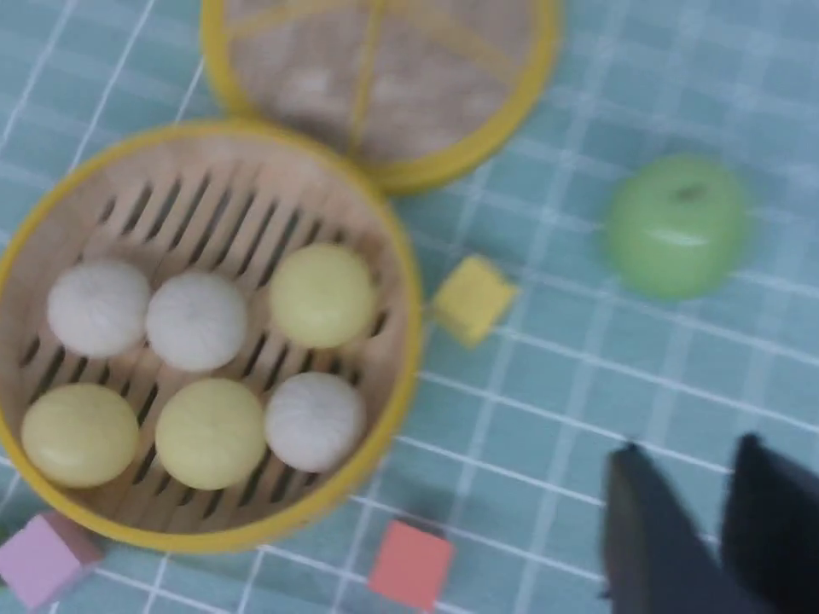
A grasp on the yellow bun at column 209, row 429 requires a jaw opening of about 55mm.
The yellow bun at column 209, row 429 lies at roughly 399mm from the camera.
